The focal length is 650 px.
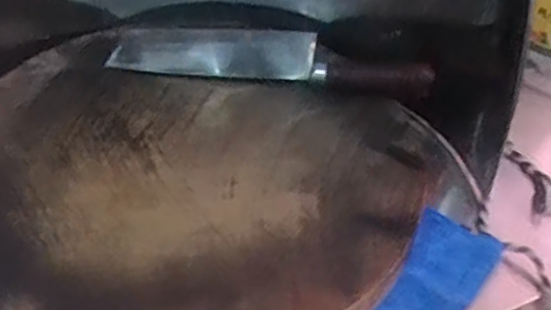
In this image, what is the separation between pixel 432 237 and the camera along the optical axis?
510mm

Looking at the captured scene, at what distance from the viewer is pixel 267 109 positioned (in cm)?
55.3

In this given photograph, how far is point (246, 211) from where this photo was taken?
479mm

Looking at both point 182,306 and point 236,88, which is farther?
point 236,88

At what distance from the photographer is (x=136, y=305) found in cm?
41.1

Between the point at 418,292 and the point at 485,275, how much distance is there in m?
0.06

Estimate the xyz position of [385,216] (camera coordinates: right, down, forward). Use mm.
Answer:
(80, 45, 474)

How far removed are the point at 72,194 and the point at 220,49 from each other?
0.19 metres

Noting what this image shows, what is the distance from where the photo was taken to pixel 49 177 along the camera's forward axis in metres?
0.50

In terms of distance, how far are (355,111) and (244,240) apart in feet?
0.50

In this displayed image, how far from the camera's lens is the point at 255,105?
55.7 centimetres

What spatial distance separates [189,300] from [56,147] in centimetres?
18.7

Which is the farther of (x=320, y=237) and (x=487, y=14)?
(x=487, y=14)

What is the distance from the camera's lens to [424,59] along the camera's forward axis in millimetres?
645

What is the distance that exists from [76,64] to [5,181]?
0.16 metres

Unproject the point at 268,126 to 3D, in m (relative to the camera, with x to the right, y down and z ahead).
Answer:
(-0.006, -0.024, 0.542)

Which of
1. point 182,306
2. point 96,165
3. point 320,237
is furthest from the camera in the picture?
point 96,165

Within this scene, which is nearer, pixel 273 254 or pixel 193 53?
pixel 273 254

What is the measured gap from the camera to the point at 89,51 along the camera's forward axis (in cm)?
62.1

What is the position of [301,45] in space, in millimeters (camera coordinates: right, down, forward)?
(23, -99, 580)

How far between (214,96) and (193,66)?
0.04 m

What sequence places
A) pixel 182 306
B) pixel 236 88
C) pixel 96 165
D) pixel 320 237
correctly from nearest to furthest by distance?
pixel 182 306 < pixel 320 237 < pixel 96 165 < pixel 236 88

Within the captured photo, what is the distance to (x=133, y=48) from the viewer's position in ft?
1.99
